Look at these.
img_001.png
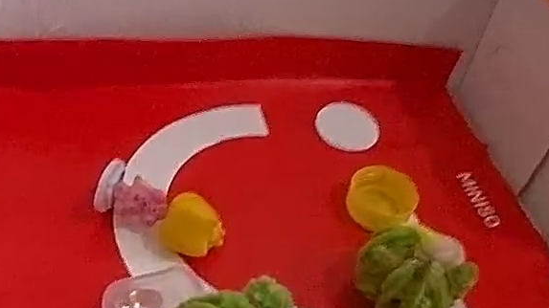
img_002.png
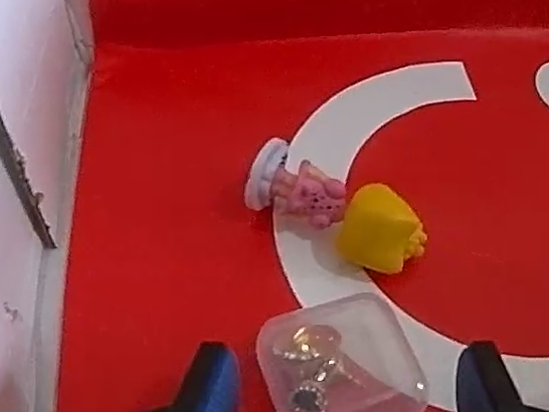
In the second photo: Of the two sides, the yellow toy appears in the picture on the right.
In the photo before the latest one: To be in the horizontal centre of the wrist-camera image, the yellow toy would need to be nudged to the right.
